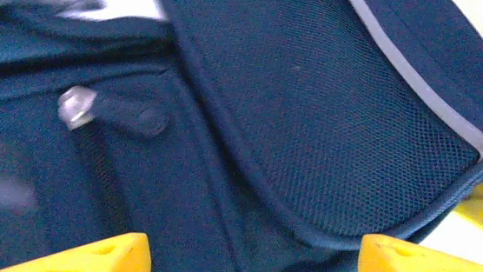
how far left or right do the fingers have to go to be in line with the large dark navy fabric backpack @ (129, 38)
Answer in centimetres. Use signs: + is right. -5.7
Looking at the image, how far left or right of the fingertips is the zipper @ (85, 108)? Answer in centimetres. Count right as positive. -7.0
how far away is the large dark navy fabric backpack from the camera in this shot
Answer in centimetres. 15.5
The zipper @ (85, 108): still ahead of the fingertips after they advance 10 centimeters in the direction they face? no
